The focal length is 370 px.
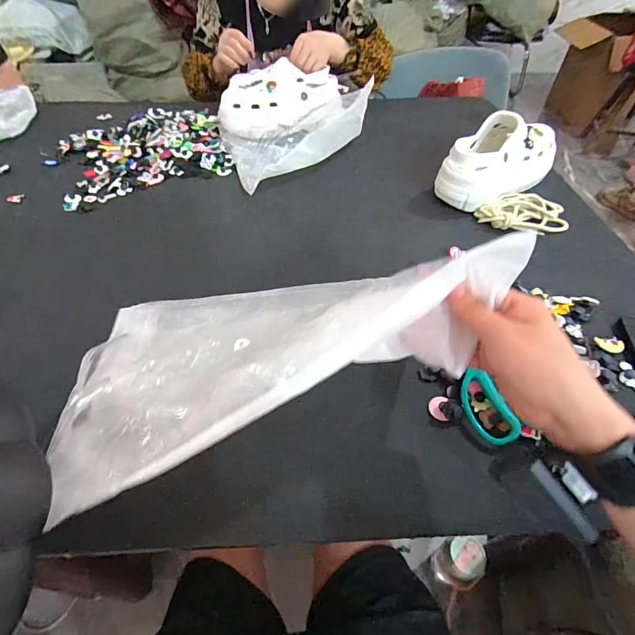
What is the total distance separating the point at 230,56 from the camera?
2.759ft

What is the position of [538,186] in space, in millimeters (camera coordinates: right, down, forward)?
(394, -234, 661)

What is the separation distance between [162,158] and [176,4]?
197.9 cm

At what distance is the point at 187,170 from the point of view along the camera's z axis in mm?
714

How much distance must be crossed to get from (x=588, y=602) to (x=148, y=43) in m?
2.952

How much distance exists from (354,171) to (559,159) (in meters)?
2.275

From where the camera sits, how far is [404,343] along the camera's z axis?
0.312 m

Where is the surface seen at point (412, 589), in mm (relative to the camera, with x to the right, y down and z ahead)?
(131, 376, 512)

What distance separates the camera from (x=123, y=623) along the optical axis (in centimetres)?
88.3

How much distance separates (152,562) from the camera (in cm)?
93.9

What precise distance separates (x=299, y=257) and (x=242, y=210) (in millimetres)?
150

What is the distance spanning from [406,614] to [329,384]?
13.11 inches

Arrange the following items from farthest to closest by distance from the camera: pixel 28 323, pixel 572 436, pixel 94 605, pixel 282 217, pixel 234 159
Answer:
1. pixel 94 605
2. pixel 234 159
3. pixel 282 217
4. pixel 28 323
5. pixel 572 436

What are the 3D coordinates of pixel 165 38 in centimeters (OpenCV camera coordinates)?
(-88.2, -162.5, 215.5)

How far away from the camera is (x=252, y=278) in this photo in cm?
52.5

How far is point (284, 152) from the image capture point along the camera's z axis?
0.648 meters

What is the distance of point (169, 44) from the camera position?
7.163ft

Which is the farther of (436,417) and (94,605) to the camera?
(94,605)

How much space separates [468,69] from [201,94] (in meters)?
0.972

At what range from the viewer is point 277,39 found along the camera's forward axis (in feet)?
3.375

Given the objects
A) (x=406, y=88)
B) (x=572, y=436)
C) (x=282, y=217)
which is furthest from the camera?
(x=406, y=88)

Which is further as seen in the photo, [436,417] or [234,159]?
[234,159]

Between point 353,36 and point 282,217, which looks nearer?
point 282,217
